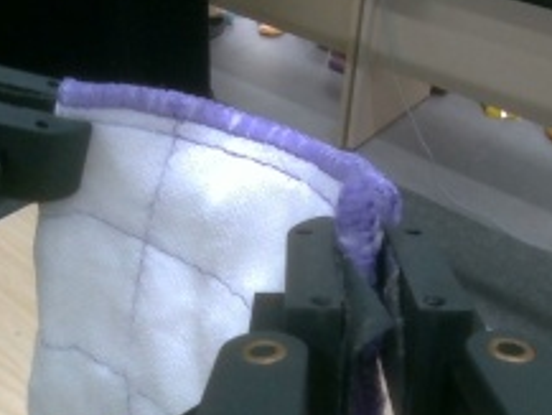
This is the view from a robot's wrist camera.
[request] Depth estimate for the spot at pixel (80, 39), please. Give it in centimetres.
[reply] 133.1 centimetres from the camera.
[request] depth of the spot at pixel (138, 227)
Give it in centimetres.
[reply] Somewhere near 13.1 centimetres.
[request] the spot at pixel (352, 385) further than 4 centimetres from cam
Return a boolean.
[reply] true
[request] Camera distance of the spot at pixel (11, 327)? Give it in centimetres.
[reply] Looks like 49.9 centimetres.
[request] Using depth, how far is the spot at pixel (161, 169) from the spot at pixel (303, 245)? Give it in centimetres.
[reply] Somewhere around 4.9 centimetres.
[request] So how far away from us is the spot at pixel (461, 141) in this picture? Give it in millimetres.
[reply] Around 1966 millimetres.
